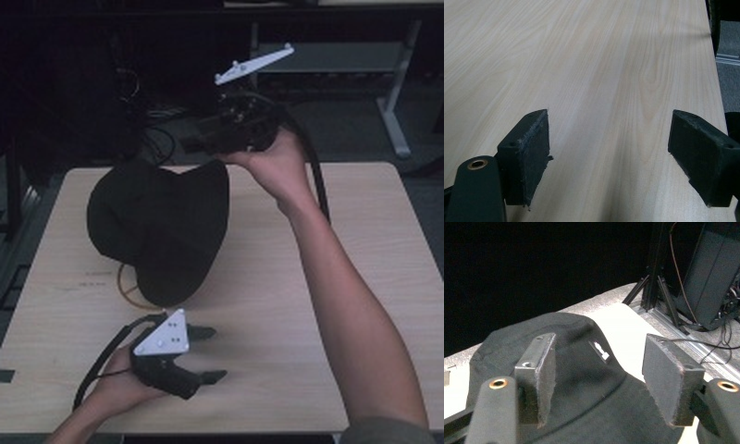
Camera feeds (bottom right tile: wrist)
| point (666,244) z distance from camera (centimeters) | 129.3 |
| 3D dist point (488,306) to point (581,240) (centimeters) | 61.5 |
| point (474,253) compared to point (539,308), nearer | point (474,253) |
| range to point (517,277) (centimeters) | 102.9 |
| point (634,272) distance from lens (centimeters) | 143.4 |
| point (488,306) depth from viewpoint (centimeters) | 104.7 |
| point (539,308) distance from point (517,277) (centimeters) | 24.4 |
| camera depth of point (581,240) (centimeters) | 108.9 |
